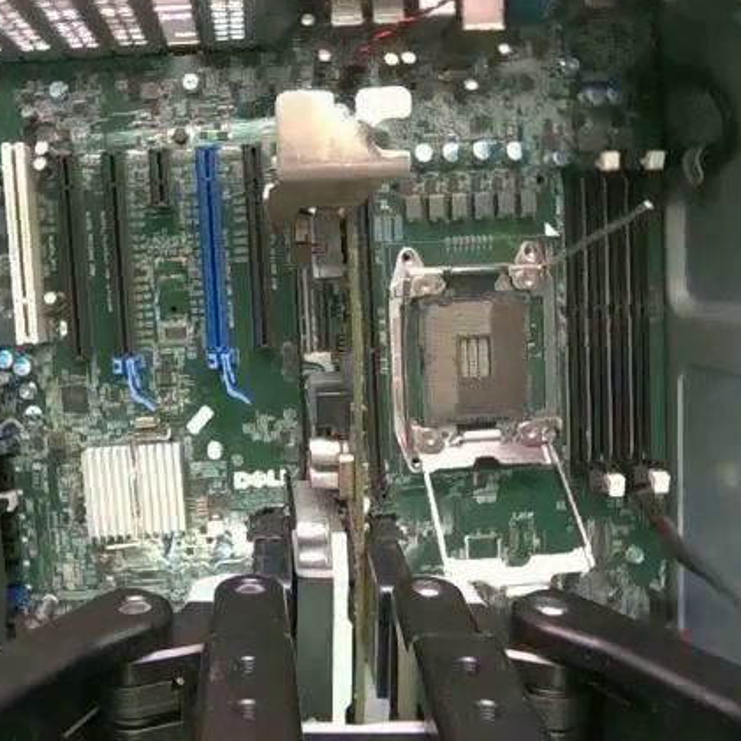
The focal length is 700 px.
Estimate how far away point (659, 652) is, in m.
0.089
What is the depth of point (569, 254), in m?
0.313
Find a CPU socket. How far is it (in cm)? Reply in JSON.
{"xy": [472, 396], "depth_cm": 31.5}
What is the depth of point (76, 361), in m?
0.310
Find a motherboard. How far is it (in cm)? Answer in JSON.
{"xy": [183, 340], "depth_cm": 31.1}
